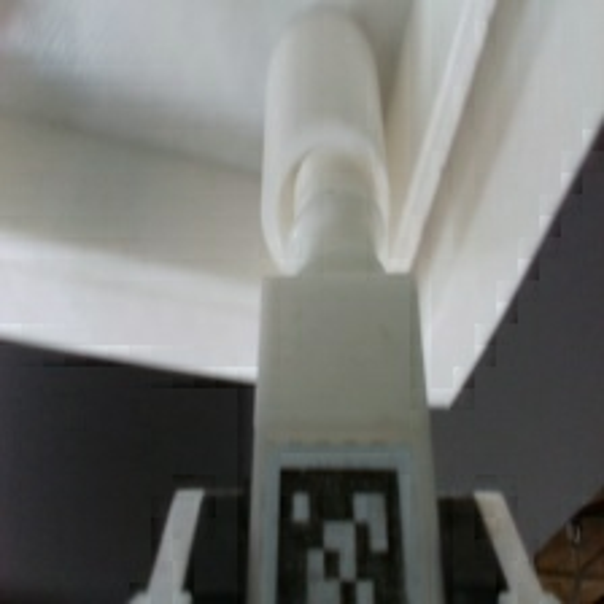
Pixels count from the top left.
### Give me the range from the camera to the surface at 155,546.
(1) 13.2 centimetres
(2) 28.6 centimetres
(2) 28.6 centimetres

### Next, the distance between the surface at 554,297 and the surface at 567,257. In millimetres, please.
14 millimetres

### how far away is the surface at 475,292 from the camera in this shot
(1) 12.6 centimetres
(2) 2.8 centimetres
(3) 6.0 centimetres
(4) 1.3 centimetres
(1) 12.6 centimetres

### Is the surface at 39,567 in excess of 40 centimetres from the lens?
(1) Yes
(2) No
(2) No

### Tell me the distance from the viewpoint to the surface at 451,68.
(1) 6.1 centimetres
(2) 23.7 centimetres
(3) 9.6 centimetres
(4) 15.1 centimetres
(3) 9.6 centimetres

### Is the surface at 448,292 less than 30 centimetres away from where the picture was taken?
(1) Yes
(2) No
(1) Yes

